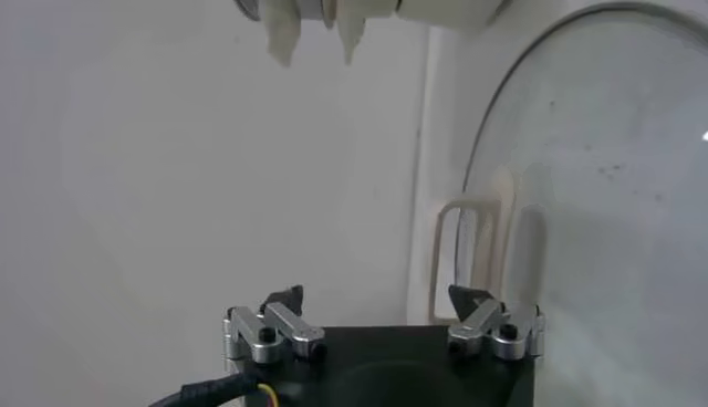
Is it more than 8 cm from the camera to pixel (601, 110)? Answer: Yes.
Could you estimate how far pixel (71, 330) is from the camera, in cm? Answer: 66.5
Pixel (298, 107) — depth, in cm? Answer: 61.2
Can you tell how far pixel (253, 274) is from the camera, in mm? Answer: 651
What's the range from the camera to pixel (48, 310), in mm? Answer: 659
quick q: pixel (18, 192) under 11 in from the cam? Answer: No.
